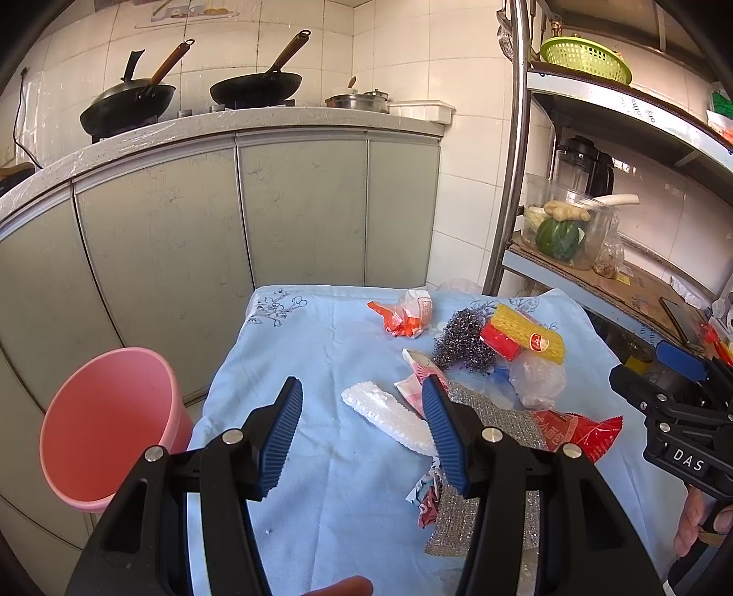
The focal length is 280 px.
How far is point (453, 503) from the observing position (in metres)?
0.133

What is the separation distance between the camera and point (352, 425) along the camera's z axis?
0.763 feet

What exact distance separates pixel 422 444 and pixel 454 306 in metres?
0.210

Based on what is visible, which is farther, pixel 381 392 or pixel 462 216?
pixel 462 216

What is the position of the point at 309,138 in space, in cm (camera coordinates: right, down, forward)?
(-14.3, -44.5, 61.9)

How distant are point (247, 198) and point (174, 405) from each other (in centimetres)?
53.4

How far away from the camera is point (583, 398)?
0.243 m

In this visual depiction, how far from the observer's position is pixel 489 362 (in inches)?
10.50

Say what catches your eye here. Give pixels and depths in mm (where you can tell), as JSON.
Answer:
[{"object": "orange-and-white wrapper", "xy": [405, 314], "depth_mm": 311}, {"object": "pink bin", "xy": [105, 422]}, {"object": "steel wool ball", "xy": [462, 339], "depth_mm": 276}, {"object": "white foam strip", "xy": [389, 412], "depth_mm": 227}, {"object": "pale blue cloth", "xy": [320, 348], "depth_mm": 309}]

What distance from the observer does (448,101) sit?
821 millimetres

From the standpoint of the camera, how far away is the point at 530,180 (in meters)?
0.459

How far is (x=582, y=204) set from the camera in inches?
16.27

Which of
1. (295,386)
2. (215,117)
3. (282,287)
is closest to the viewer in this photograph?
(295,386)

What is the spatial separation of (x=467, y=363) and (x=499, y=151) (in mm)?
863

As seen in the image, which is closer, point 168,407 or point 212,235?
point 168,407

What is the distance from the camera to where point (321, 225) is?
0.777m

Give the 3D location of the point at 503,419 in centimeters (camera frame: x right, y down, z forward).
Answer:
(10.7, 8.3, 18.7)

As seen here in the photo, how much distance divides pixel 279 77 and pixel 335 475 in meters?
0.937
